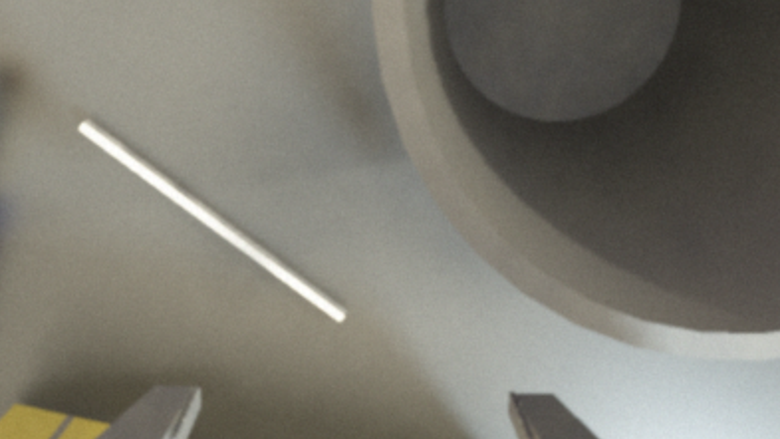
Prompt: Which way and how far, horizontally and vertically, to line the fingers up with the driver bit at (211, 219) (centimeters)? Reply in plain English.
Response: The lateral and vertical move bringing the gripper in line with the driver bit at (211, 219) is 3.2 cm to the left and 2.6 cm up.

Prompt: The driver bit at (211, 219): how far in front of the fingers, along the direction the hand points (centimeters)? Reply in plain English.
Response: Measured along the approach axis, the fingertips are short of the driver bit at (211, 219) by 2.8 cm.

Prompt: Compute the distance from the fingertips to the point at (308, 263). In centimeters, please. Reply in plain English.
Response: The point at (308, 263) lies roughly 3.6 cm from the fingertips.

